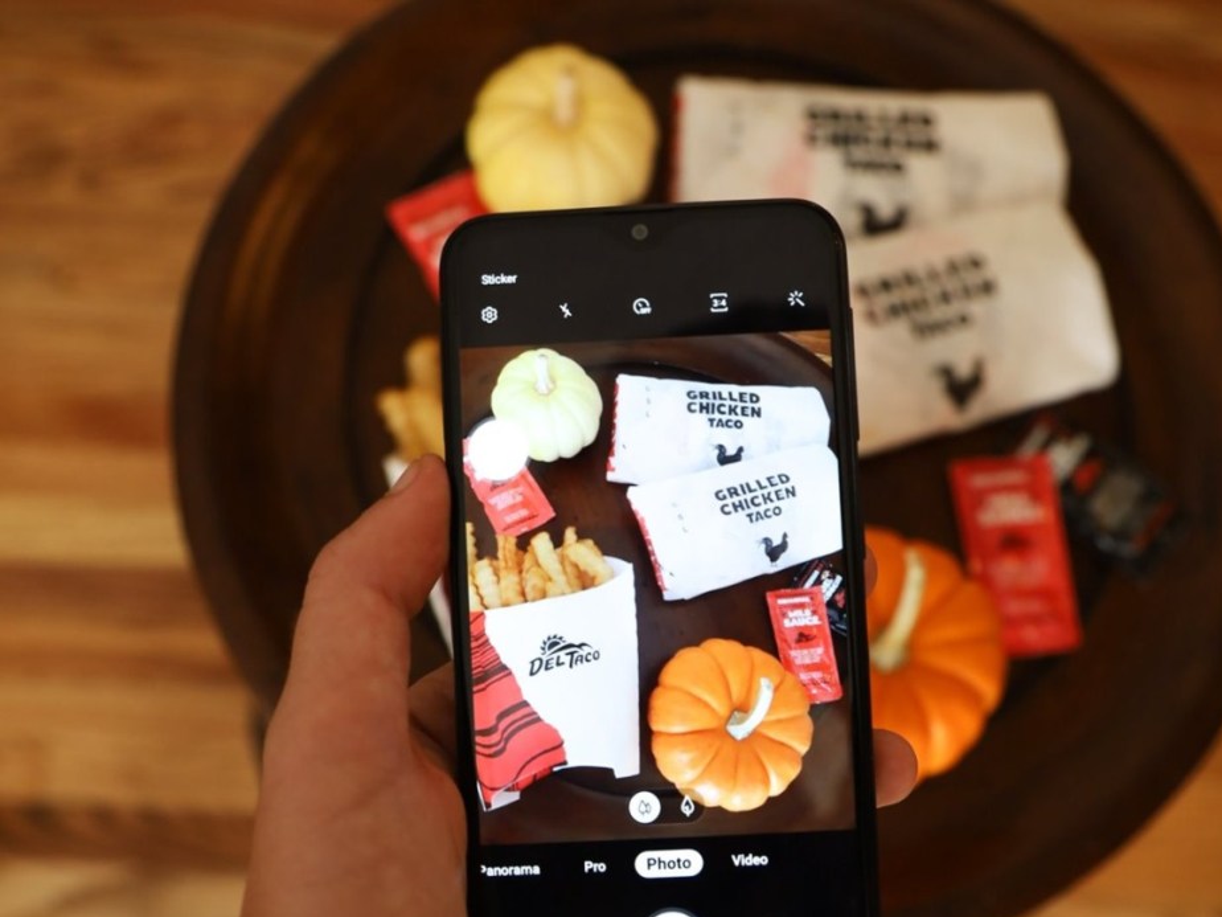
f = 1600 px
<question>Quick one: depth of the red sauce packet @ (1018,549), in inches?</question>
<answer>About 25.8 in.</answer>
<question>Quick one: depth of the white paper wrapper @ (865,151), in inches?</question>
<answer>About 27.1 in.</answer>
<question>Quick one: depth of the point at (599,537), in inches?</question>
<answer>About 21.1 in.</answer>
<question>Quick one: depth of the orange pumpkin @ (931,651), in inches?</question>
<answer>About 24.8 in.</answer>
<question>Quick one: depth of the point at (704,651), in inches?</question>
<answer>About 21.0 in.</answer>
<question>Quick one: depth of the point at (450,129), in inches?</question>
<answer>About 26.4 in.</answer>
